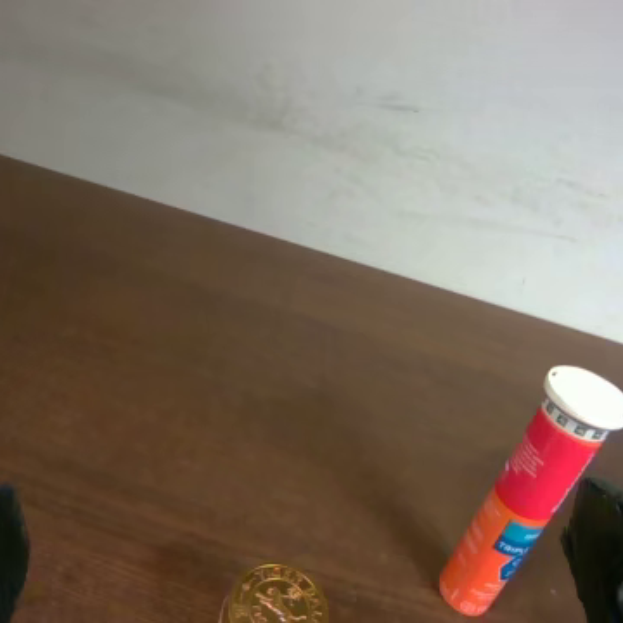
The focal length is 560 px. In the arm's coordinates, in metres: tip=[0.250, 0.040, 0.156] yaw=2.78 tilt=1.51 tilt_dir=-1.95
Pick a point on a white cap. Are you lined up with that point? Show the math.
White cap: at (587, 397)
Going straight down, the gripper lands: below the picture
Gap right in the picture ≈ 0.120 m
Gap up in the picture ≈ 0.103 m
Picture right, in the arm's axes = (cos(yaw), sin(yaw)) = (cos(2.78), sin(2.78)) = (-0.935, 0.354)
Picture up, in the arm's axes = (-sin(yaw), cos(yaw)) = (-0.354, -0.935)
Move = gap right × picture right + gap up × picture up = 0.120 × (-0.935, 0.354) + 0.103 × (-0.354, -0.935) = (-0.149, -0.054) m
Target = tip + move = (0.250, 0.040) + (-0.149, -0.054) = (0.101, -0.014) m
Distance to move = √((-0.149)² + (-0.054)²) = 0.158 m
Lined up (within 0.02 m)? 0.158 ≥ 0.02, so no
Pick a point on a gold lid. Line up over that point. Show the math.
Gold lid: at (276, 596)
Going straight down, the gripper lands: below the picture
Gap right in the picture ≈ 0.029 m
Gap up in the picture ≈ 0.094 m
Picture right, in the arm's axes = (cos(yaw), sin(yaw)) = (cos(2.78), sin(2.78)) = (-0.935, 0.354)
Picture up, in the arm's axes = (-sin(yaw), cos(yaw)) = (-0.354, -0.935)
Move = gap right × picture right + gap up × picture up = 0.029 × (-0.935, 0.354) + 0.094 × (-0.354, -0.935) = (-0.060, -0.078) m
Target = tip + move = (0.250, 0.040) + (-0.060, -0.078) = (0.190, -0.038) m
Distance to move = √((-0.060)² + (-0.078)²) = 0.098 m
Lined up already (within 0.02 m)? 0.098 ≥ 0.02, so no
